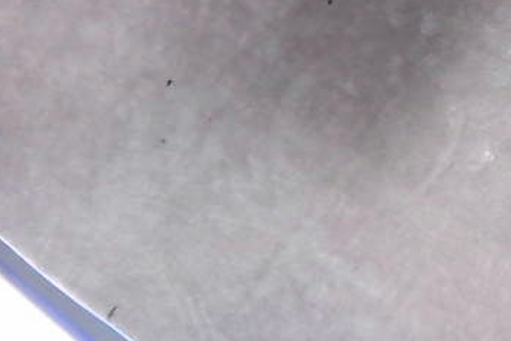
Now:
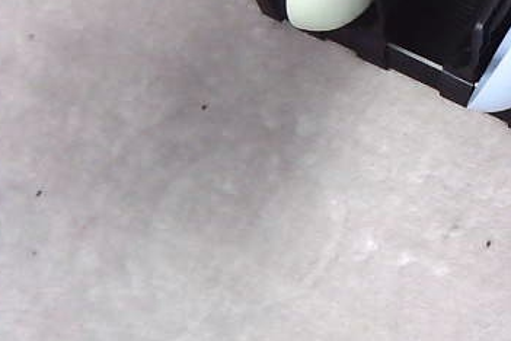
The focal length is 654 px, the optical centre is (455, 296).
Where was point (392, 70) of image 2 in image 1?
out of view
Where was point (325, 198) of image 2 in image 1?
[444, 103]
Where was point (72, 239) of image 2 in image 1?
[198, 130]
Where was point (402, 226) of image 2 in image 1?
out of view
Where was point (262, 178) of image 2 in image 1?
[383, 79]
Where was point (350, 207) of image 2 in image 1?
[469, 114]
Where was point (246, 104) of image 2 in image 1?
out of view
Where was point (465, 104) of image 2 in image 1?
out of view
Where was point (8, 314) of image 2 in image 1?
[138, 198]
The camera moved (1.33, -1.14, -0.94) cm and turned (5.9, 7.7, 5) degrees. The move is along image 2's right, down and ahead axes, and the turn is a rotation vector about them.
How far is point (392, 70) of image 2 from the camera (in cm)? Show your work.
In image 1: out of view, so can't triangulate
Depth by eye: about 44.9 cm
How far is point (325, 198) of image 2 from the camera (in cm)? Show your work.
In image 1: (444, 103)
Lens distortion: small
With the camera's turn undone = (444, 103) rotated by (-5.9, -7.7, -5) degrees = (343, 178)
Parallax in y = 178 - 198 = -20 px
Pixels from centre = 178 - 296 = -118 px
Depth = (focal length * move down - pixels from centre * move ahead) / parallax = (654 * (-1.14) - (-118) * (-0.94)) / (-20) = (-745.56 - 110.92) / (-20) = -856.48 / (-20) = 42.8 cm
